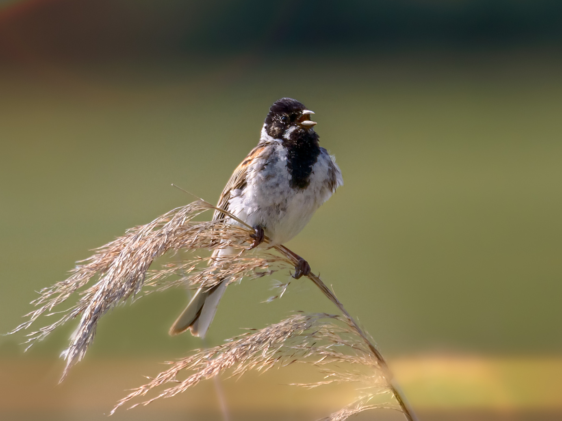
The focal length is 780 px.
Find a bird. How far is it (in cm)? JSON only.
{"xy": [272, 196], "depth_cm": 41.2}
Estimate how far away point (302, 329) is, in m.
0.334
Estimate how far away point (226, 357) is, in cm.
32.9
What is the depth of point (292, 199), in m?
0.416
